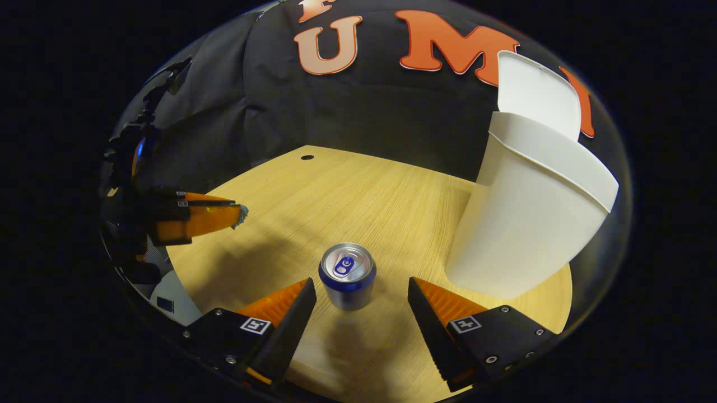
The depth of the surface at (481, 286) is 21.4 cm.
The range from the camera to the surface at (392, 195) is 46.4 cm.
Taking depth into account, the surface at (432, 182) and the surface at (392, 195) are 16.4 cm apart.
